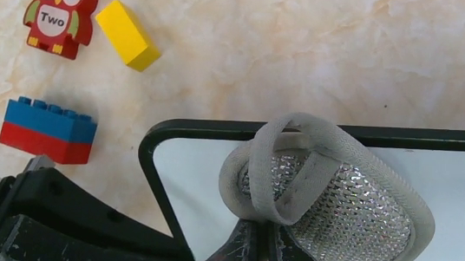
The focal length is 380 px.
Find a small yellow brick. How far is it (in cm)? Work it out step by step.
Position in the image: (115, 18)
Endpoints: (112, 45), (141, 27)
Size in pixels = √((141 - 112)² + (45 - 27)²) = 34 px
True size ≈ 2.8 cm
Depth = focal length × true size / size in pixels = 380 × 2.8 / 34 = 31.3 cm
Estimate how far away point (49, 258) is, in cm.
16.4
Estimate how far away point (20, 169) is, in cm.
34.3
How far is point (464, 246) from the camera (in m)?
0.162
